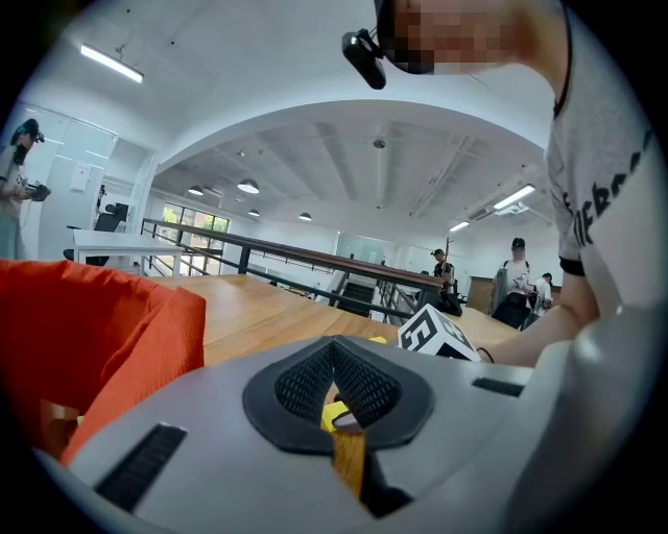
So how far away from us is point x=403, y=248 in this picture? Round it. 17 ft
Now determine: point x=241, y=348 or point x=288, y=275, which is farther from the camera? point x=288, y=275
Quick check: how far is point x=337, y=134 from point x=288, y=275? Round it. 16 ft
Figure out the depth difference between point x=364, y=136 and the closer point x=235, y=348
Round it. 8 ft
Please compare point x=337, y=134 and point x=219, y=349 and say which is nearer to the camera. point x=219, y=349
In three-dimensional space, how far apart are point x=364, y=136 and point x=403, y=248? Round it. 12 ft
